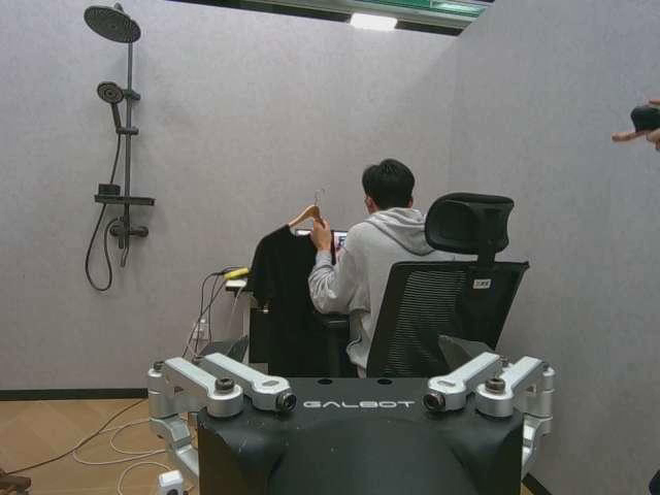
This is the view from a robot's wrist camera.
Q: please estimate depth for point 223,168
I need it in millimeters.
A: 2226 millimeters
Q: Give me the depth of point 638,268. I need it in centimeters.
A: 119.6 centimeters
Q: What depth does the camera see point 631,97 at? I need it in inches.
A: 48.9 inches
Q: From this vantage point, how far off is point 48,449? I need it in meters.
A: 1.772 meters
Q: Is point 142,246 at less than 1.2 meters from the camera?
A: No
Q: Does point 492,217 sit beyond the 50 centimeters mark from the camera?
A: Yes
